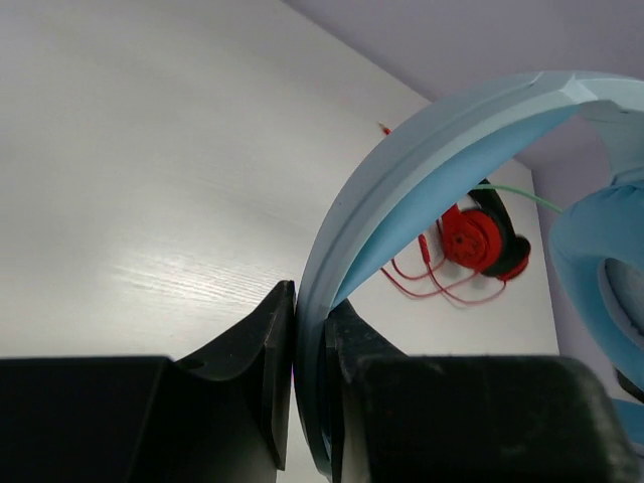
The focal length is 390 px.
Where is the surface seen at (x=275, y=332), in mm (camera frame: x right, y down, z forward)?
(-12, 21, 96)

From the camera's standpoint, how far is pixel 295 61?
0.507 metres

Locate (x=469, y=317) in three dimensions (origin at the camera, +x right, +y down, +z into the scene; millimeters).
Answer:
(218, 106, 593)

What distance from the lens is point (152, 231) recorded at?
1.129ft

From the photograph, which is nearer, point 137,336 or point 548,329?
point 137,336

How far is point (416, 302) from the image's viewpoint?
530mm

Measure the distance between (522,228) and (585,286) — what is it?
0.667 meters

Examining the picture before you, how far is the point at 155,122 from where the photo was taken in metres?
0.371

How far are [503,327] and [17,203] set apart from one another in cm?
65.1

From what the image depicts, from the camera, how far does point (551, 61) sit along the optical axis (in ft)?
2.004

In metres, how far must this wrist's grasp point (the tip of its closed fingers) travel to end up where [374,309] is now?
0.344

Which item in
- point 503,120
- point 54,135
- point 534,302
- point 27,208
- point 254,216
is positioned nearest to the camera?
point 503,120

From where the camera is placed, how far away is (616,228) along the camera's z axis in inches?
5.65

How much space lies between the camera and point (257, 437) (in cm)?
6.8

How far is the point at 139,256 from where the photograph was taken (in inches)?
13.07

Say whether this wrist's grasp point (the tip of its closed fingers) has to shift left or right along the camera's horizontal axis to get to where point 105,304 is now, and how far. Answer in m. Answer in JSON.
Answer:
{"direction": "left", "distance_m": 0.167}

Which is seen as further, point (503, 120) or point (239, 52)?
point (239, 52)

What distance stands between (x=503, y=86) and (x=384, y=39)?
21.32 inches

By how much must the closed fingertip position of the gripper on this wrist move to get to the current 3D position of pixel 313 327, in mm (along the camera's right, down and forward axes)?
(3, 6, -40)

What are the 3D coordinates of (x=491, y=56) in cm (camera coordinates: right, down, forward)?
(25.8, -29.5, 60.5)

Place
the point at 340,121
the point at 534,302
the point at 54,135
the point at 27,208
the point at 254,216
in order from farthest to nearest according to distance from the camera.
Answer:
the point at 534,302 → the point at 340,121 → the point at 254,216 → the point at 54,135 → the point at 27,208

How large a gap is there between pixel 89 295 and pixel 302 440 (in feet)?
0.765

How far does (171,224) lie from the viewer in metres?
0.356

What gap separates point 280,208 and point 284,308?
0.327 metres

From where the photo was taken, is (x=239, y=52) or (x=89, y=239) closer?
(x=89, y=239)

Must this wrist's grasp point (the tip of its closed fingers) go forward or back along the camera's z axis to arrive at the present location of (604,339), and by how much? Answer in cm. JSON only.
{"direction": "forward", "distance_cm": 2.9}

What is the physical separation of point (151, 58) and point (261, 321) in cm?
38.2
